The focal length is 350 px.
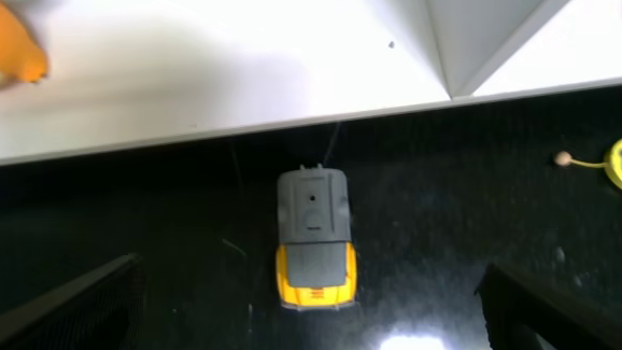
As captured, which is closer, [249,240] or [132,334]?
[132,334]

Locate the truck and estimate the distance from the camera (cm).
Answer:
(316, 238), 22.8 cm

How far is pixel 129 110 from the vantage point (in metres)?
0.222

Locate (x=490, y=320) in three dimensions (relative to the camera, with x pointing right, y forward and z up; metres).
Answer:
(0.049, 0.097, -0.040)

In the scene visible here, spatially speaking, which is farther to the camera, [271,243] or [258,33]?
[271,243]

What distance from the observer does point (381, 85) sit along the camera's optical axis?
23.0cm

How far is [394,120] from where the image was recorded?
320 millimetres

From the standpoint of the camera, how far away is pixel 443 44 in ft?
0.737

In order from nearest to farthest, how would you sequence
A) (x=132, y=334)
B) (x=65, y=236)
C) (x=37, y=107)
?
(x=132, y=334) → (x=37, y=107) → (x=65, y=236)

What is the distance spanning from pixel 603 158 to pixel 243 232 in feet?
1.052

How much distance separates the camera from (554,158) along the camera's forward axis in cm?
31.5

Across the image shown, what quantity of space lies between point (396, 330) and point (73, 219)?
0.290 m

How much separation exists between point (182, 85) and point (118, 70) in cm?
4.6

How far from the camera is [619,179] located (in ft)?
0.995

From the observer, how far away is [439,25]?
227 mm

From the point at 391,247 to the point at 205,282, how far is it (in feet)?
0.520

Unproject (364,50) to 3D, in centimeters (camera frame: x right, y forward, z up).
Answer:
(3.5, 23.4, 8.3)

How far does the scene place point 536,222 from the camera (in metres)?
0.303
